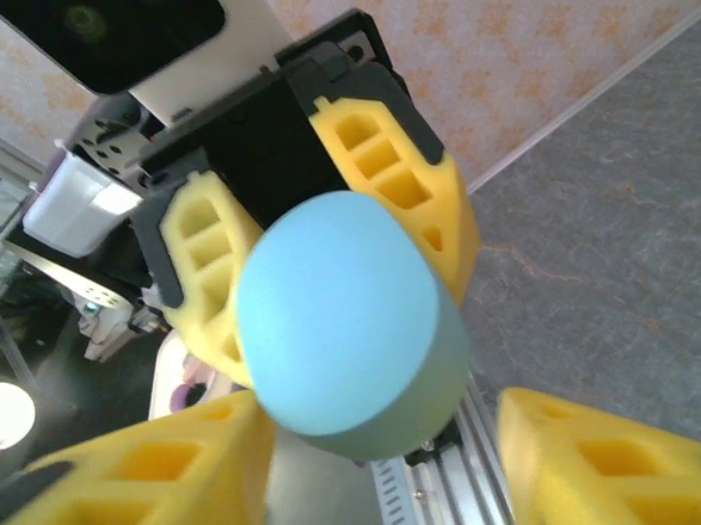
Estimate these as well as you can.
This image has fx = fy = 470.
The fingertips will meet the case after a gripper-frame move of 0.3 inches to the left, 0.9 inches up and 0.0 inches forward.
